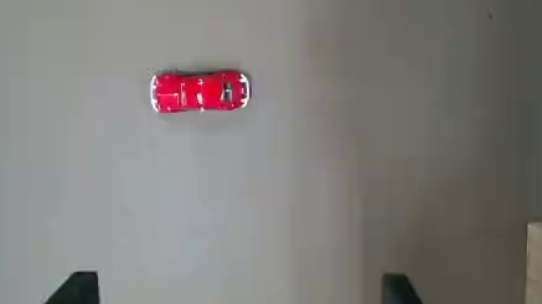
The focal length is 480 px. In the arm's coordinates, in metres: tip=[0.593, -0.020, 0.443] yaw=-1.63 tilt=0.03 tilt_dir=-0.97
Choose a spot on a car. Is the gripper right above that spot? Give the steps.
Car: pixel (199, 93)
Where the gripper would land: (259, 126)
Gap right in the image ≈ -0.071 m
Gap up in the image ≈ 0.043 m
Image right, in the arm's axes = (cos(yaw), sin(yaw)) = (cos(-1.63), sin(-1.63)) = (-0.059, -0.998)
Image up, in the arm's axes = (-sin(yaw), cos(yaw)) = (0.998, -0.059)
Move = gap right × image right + gap up × image up = -0.071 × (-0.059, -0.998) + 0.043 × (0.998, -0.059) = (0.047, 0.068) m
New position = tip + move = (0.593, -0.020) + (0.047, 0.068) = (0.640, 0.048) m
Length of the move = √(0.047² + 0.068²) = 0.083 m
Lined up (within 0.02 m)? 0.083 ≥ 0.02, so no
